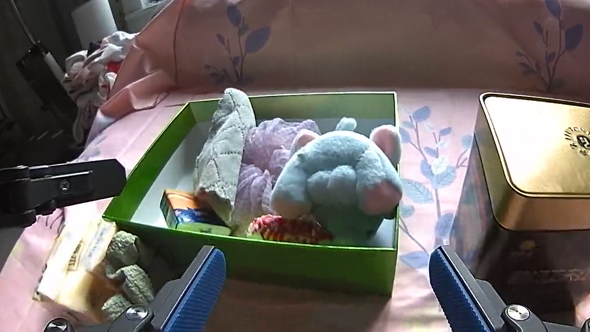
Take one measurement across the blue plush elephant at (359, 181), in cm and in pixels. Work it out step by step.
Physical size ≈ 8.8 cm
Opposite edges: (291, 152), (400, 199)
Size in the image = √((400 - 291)² + (199 - 152)²) = 119 px
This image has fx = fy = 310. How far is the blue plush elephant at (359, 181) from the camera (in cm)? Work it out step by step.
Depth = focal length · physical size / size in the image = 310 · 8.8 / 119 = 22.9 cm
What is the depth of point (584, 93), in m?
0.427
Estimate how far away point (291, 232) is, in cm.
23.0
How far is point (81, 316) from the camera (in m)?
0.195
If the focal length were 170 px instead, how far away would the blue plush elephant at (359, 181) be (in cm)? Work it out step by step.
Depth = focal length · physical size / size in the image = 170 · 8.8 / 119 = 12.6 cm
